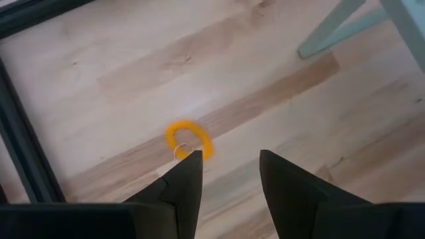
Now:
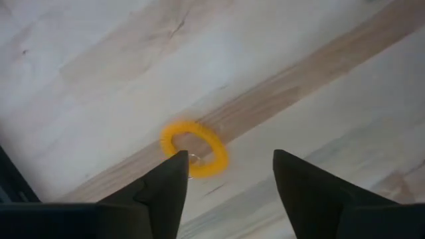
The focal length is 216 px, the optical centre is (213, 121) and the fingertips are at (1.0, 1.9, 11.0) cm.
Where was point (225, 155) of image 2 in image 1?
[212, 147]
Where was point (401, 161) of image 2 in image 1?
[327, 158]
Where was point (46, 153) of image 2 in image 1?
[71, 138]
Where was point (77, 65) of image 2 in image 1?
[112, 77]
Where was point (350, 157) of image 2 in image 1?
[297, 153]
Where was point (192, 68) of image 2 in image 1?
[193, 87]
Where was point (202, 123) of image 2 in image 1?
[197, 124]
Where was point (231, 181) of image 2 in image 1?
[215, 167]
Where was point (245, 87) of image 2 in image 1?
[227, 102]
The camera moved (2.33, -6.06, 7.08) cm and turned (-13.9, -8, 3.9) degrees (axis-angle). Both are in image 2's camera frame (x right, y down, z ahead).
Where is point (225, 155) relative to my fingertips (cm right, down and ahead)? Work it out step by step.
Same point in image 1: (212, 147)
Lens distortion: small
Without the rotation = (212, 147) rotated by (13.9, 8, -3.9) degrees = (242, 93)
Parallax in y = 93 - 155 = -62 px
Pixels from centre = 93 - 121 = -28 px
Depth = (focal length * move down - pixels from centre * move ahead) / parallax = (216 * (-6.06) - (-28) * 7.08) / (-62) = (-1308.96 - (-198.24)) / (-62) = -1110.72 / (-62) = 17.9 cm
Right of the camera = (x - centre x) * depth / focal length = (225 - 213) * 17.9 / 216 = 1.0 cm
Down from the camera = (y - centre y) * depth / focal length = (155 - 121) * 17.9 / 216 = 2.8 cm
Offset = (right, down, depth) - fingertips = (1.0, 2.8, 17.9) - (1.0, 1.9, 11.0) = (0.0, 0.9, 6.9) cm
Would the fingertips close on that exact spot? no
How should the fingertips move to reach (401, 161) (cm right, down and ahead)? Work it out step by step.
Same point in image 1: (327, 158)
Lens distortion: small
Without the rotation = (327, 158) rotated by (13.9, 8, -3.9) degrees = (368, 97)
Parallax in y = 97 - 161 = -64 px
Pixels from centre = 97 - 121 = -24 px
Depth = (focal length * move down - pixels from centre * move ahead) / parallax = (216 * (-6.06) - (-24) * 7.08) / (-64) = (-1308.96 - (-169.92)) / (-64) = -1139.04 / (-64) = 17.8 cm
Right of the camera ~ 15.7 cm
Down from the camera ~ 3.3 cm
Offset = (right, down, depth) - fingertips = (15.7, 3.3, 17.8) - (1.0, 1.9, 11.0) = (14.7, 1.4, 6.8) cm
Would the fingertips close on that exact spot? no
